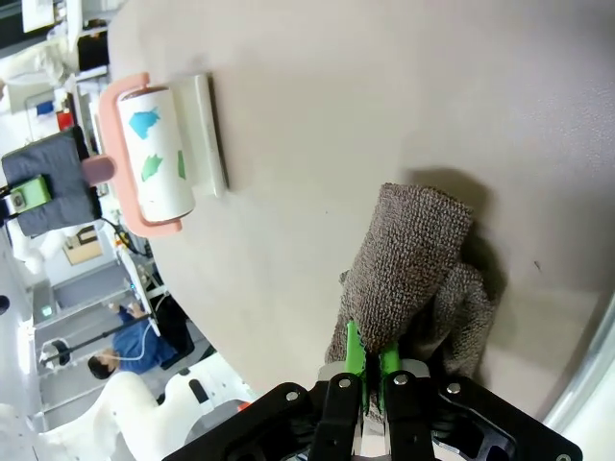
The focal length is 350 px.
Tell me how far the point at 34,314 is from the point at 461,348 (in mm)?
6169

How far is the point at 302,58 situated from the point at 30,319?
6.037 meters

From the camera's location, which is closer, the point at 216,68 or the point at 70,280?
the point at 216,68

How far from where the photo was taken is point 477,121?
11.4 centimetres

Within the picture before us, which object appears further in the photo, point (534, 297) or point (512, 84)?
point (534, 297)

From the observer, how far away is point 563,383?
0.367ft

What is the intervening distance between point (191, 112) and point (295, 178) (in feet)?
0.378

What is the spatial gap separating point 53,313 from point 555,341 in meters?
5.948

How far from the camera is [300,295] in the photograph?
266 mm

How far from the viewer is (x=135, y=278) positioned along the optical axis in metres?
2.001

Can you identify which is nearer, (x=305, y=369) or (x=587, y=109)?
(x=587, y=109)

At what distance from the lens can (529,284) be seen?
11.7 cm

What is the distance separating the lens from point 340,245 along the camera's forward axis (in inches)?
8.08

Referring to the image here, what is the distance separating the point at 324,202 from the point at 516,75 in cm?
12.9

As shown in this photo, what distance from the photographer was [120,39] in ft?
1.460

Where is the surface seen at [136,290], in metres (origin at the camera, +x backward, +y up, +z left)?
(-2.154, -0.329, 1.104)

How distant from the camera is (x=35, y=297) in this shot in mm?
4632

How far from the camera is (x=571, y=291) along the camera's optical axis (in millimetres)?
103

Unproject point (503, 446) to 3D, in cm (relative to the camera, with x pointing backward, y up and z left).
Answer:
(-6.8, -5.2, -5.1)

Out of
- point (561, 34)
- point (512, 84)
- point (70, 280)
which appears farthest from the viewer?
point (70, 280)

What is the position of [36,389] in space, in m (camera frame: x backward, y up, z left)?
(-3.085, -1.789, 3.201)

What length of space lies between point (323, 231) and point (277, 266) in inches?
3.01

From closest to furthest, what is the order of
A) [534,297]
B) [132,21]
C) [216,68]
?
[534,297]
[216,68]
[132,21]
